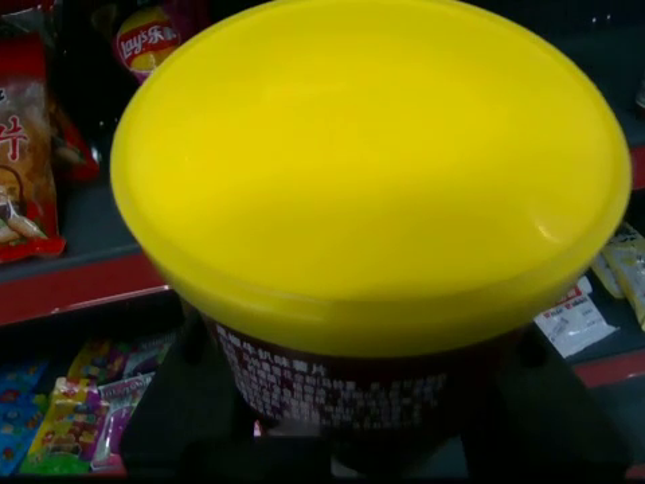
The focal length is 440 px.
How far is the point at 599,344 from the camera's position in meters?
0.714

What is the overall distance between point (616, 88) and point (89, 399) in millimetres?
877

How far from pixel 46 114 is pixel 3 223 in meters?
0.147

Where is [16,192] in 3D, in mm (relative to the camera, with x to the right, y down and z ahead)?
(-288, -46, 404)

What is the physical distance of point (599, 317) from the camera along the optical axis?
728 mm

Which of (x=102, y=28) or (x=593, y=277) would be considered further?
(x=593, y=277)

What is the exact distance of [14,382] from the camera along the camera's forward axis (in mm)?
778

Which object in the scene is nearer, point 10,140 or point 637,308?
point 10,140

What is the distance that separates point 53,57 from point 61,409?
0.555 metres

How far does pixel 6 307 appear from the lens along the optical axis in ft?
1.269

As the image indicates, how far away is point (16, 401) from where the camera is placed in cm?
74.4

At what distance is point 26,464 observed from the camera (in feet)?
2.146

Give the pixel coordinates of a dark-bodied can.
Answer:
(368,162)

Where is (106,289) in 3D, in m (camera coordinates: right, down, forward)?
(-0.192, 0.043, 0.384)

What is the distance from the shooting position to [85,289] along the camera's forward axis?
0.384 metres

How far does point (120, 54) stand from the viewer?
491 millimetres

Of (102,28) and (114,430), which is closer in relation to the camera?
(102,28)

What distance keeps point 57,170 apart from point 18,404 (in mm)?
485
